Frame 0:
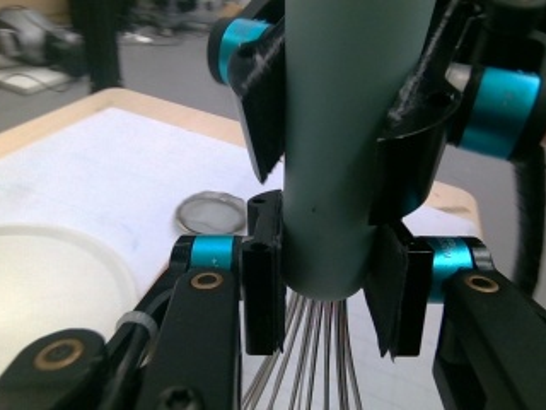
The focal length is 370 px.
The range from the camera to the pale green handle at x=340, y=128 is 0.066 m.
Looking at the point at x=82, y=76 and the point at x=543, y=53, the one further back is the point at x=82, y=76.
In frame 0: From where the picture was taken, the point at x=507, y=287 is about 0.065 m away.
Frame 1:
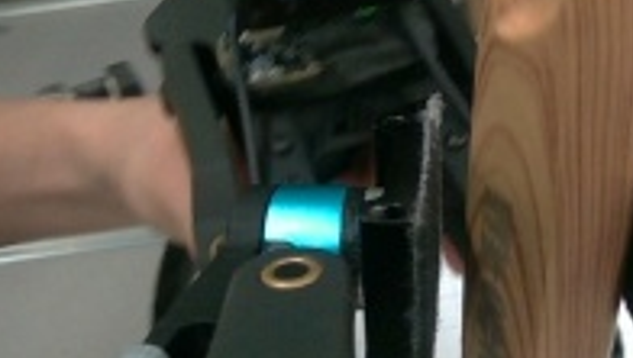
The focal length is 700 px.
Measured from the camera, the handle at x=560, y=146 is 0.074 m away.
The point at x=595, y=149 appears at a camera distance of 0.074 m.
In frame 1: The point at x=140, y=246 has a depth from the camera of 1.509 m.
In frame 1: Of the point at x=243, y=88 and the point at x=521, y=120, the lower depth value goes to the point at x=521, y=120.
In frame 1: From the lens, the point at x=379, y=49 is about 0.163 m away.
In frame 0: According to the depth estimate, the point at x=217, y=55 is 0.095 m from the camera.
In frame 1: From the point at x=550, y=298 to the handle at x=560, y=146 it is 0.019 m.
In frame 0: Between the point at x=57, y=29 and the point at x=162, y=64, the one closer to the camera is the point at x=57, y=29.
